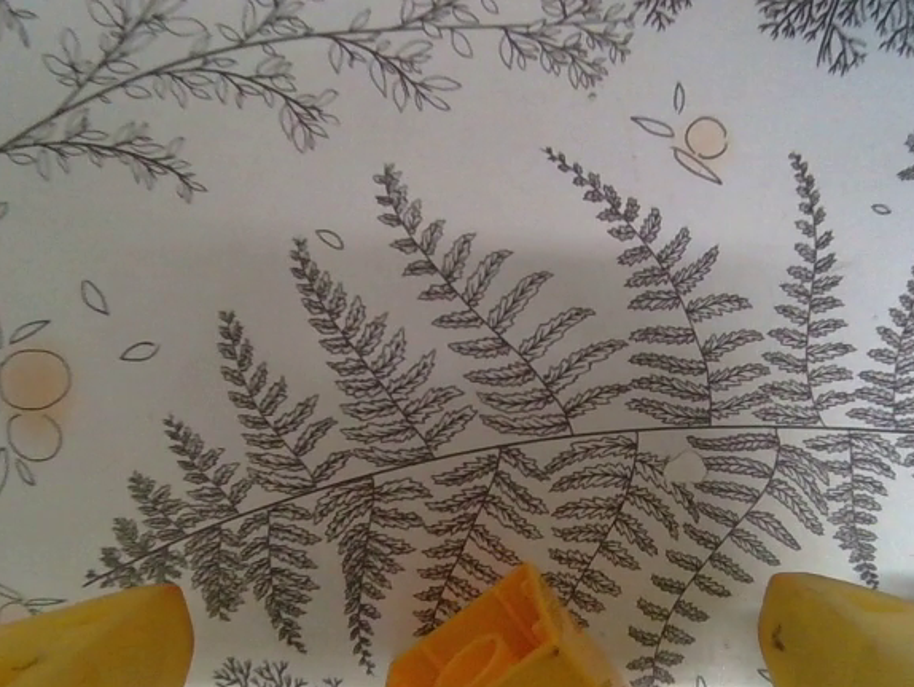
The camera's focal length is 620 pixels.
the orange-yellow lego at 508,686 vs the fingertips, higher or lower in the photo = lower
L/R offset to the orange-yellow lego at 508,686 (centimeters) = right: 0.4
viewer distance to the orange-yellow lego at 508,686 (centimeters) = 8.3
